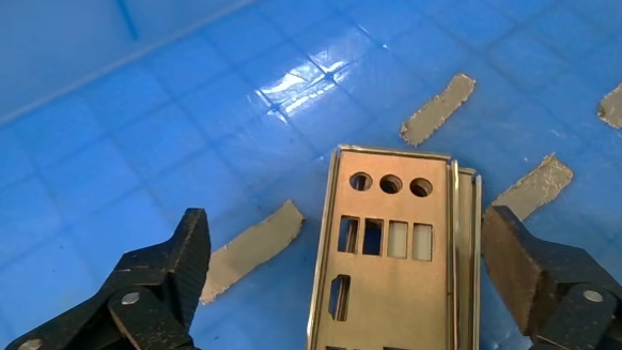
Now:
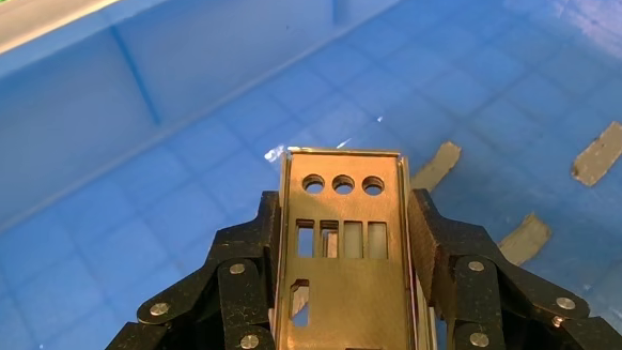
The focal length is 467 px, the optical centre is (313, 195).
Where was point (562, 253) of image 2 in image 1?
[584, 198]
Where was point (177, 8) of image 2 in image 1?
out of view
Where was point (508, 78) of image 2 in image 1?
[530, 11]
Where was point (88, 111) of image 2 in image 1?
[50, 12]
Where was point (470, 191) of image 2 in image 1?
[484, 127]
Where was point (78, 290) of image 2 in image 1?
[35, 216]
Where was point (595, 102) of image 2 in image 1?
out of view
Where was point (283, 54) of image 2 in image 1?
out of view
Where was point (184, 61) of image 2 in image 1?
out of view
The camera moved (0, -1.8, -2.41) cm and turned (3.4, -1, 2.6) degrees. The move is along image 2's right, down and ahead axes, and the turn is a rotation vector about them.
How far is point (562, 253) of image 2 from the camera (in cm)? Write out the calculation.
Match in image 1: (584, 198)
Lens distortion: small
Without the rotation = (584, 198) rotated by (-3.4, 1, -2.6) degrees = (596, 213)
Shift in y = 213 − 253 = -40 px
Pixels from centre = 213 − 195 = 18 px
Depth = (focal length × move down − pixels from centre × move ahead) / shift = (467 × (-1.8) − 18 × (-2.41)) / (-40) = (-840.6 − (-43.38)) / (-40) = -797.22 / (-40) = 19.9 cm
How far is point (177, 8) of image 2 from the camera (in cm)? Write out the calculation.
Match in image 1: out of view, so can't triangulate
Depth by eye ≈ 20.4 cm
